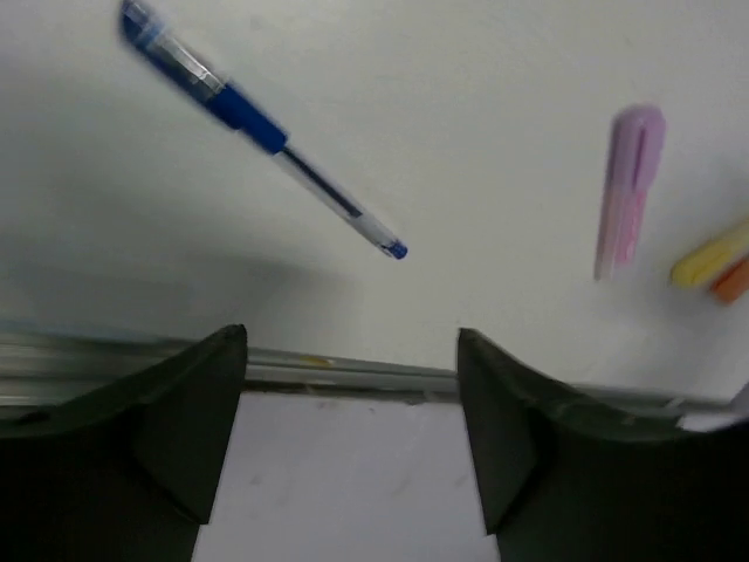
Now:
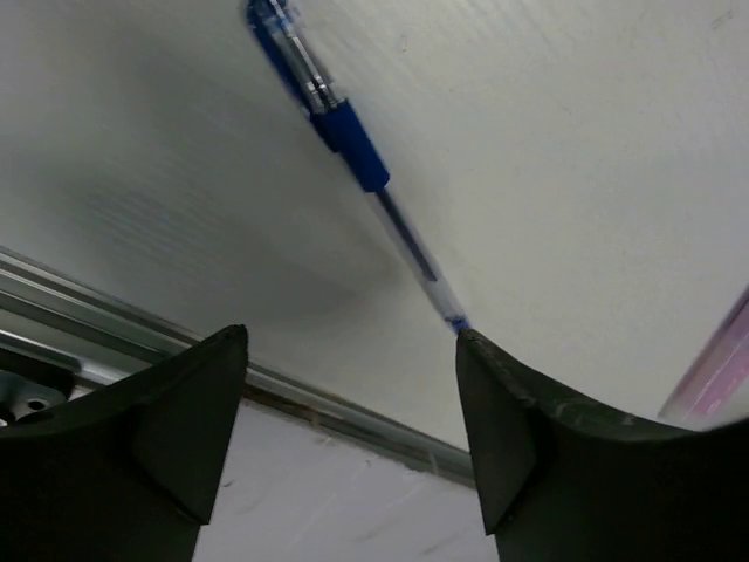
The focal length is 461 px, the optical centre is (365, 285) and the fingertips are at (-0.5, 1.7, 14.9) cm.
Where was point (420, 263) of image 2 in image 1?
[342, 204]
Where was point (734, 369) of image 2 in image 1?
[630, 209]
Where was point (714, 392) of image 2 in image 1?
[625, 236]
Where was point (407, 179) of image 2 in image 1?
[305, 133]
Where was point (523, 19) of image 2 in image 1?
out of view
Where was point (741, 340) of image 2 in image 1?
[624, 184]
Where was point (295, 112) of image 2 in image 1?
[192, 105]
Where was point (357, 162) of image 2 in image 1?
[256, 131]
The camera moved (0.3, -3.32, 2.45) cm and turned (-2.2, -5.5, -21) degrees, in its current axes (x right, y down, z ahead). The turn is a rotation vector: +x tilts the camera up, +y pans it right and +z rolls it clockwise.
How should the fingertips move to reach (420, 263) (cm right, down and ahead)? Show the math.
In image 1: (342, 204)
Lens distortion: small
Without the rotation = (342, 204) rotated by (2.2, 5.5, 21) degrees = (419, 191)
Parallax in y = 191 − 263 = -72 px
Pixels from centre = 191 − 285 = -94 px
Depth = (focal length × move down − pixels from centre × move ahead) / parallax = (461 × (-3.32) − (-94) × 2.45) / (-72) = (-1530.52 − (-230.3)) / (-72) = -1300.22 / (-72) = 18.1 cm
Right of the camera = (x − centre x) × depth / focal length = (420 − 365) × 18.1 / 461 = 2.2 cm
Down from the camera = (y − centre y) × depth / focal length = (263 − 285) × 18.1 / 461 = -0.9 cm
Offset = (right, down, depth) − fingertips = (2.2, -0.9, 18.1) − (-0.5, 1.7, 14.9) = (2.7, -2.6, 3.2) cm
Between the fingers? no
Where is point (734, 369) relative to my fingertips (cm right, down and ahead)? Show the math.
In image 1: (630, 209)
Lens distortion: small
Without the rotation = (630, 209) rotated by (2.2, 5.5, 21) degrees = (707, 301)
Parallax in y = 301 − 369 = -68 px
Pixels from centre = 301 − 285 = 16 px
Depth = (focal length × move down − pixels from centre × move ahead) / parallax = (461 × (-3.32) − 16 × 2.45) / (-68) = (-1530.52 − 39.2) / (-68) = -1569.72 / (-68) = 23.1 cm
Right of the camera ≈ 18.7 cm
Down from the camera ≈ 4.3 cm
Offset = (right, down, depth) − fingertips = (18.7, 4.3, 23.1) − (-0.5, 1.7, 14.9) = (19.2, 2.6, 8.2) cm
Between the fingers? no
